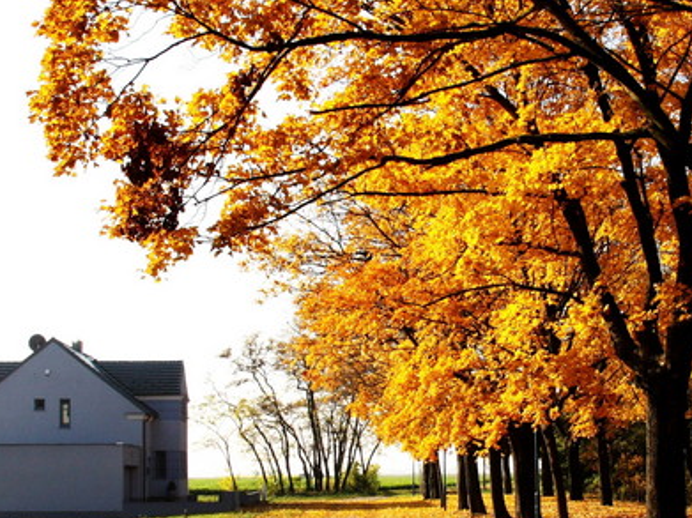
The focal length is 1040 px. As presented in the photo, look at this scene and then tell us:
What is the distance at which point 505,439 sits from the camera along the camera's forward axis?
96.5ft

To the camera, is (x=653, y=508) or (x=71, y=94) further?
(x=653, y=508)

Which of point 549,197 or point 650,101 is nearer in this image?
point 650,101

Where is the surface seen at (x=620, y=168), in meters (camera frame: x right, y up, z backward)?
(4.06, 1.33, -15.15)

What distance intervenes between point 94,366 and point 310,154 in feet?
148

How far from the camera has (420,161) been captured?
9847 millimetres

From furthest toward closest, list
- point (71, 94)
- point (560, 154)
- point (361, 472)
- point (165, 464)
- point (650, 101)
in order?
point (361, 472)
point (165, 464)
point (560, 154)
point (650, 101)
point (71, 94)

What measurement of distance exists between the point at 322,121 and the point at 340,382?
96.0 feet

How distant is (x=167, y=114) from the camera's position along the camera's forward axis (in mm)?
9351

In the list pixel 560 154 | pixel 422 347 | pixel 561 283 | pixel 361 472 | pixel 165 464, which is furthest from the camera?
pixel 361 472

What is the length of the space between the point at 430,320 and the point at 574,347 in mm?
3485

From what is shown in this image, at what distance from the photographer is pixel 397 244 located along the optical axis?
2171 cm

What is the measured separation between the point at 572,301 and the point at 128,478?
1545 inches

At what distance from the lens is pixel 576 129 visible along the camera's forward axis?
14728mm

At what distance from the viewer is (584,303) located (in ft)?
50.5

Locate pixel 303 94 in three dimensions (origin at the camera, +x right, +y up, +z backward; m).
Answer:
(-0.42, 1.74, -11.32)

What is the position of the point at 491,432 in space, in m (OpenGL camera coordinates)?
(2.80, -3.33, -19.68)

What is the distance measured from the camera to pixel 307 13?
10.2 meters

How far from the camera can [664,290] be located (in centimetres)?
1328

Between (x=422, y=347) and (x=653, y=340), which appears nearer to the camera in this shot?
(x=653, y=340)

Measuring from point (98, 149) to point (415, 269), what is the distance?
10.4 metres

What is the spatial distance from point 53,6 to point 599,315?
32.0 feet

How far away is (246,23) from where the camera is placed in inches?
389
